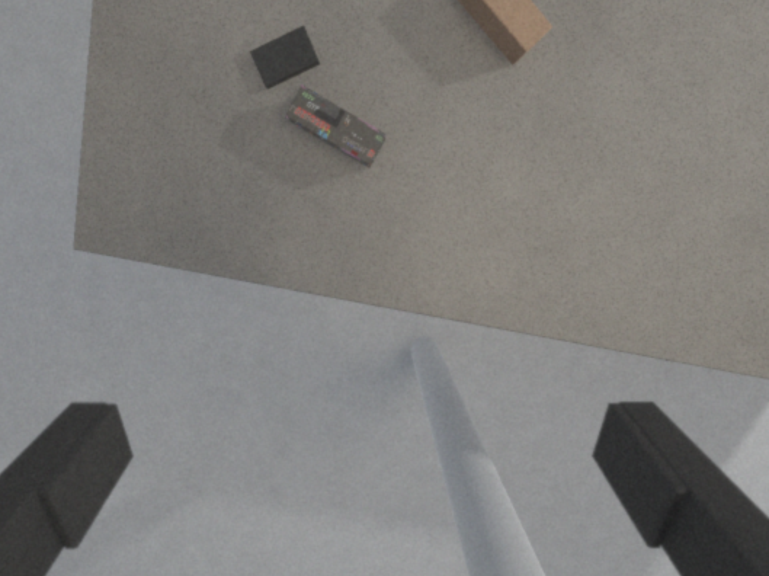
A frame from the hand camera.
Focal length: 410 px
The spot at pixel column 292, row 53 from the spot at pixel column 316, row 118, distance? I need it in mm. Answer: 68 millimetres
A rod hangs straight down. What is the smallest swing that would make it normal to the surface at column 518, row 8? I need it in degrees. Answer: 0°
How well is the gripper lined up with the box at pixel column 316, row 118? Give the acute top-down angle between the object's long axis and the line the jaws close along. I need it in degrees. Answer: 30°
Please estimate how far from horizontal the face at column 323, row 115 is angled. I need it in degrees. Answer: 0°
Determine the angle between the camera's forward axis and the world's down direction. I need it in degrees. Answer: 11°
